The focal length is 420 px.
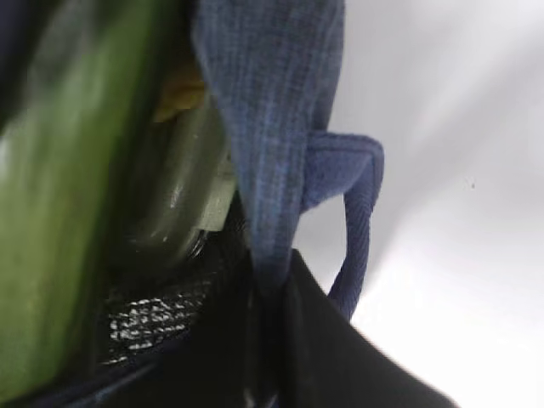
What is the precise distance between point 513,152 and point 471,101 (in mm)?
31

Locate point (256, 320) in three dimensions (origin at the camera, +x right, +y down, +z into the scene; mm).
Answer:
(-4, 26, 82)

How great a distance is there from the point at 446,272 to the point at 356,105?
0.096m

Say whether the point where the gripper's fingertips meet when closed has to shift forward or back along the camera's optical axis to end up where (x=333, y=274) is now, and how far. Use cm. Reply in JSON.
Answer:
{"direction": "forward", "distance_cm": 10.3}

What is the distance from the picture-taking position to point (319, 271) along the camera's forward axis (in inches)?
8.91

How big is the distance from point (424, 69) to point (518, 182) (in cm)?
7.0

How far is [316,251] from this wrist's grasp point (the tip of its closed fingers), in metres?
0.108

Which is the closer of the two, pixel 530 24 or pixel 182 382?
pixel 182 382

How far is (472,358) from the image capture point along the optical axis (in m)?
0.210

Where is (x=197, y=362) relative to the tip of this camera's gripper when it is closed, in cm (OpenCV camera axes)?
(-1.1, 0.2, -5.4)

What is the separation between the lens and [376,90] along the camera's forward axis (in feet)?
0.705

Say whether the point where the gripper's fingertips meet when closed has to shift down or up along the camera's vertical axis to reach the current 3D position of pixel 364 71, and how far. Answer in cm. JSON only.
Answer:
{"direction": "up", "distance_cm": 8.5}

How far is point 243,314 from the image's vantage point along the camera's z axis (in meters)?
0.083

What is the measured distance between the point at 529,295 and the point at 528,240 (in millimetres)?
27

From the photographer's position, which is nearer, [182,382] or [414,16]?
[182,382]

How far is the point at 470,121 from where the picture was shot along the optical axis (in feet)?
0.669

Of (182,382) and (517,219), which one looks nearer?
(182,382)

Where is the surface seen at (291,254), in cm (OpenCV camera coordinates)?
(0.5, 1.7, 10.9)

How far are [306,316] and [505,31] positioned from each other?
18.2 cm

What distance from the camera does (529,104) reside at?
0.196 meters

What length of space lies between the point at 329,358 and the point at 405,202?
159 mm

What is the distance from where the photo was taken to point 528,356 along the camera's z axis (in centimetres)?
20.4

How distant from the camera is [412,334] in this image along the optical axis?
0.710 feet

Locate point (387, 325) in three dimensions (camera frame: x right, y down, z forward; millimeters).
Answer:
(59, 72, 219)

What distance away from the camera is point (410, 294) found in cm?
21.6
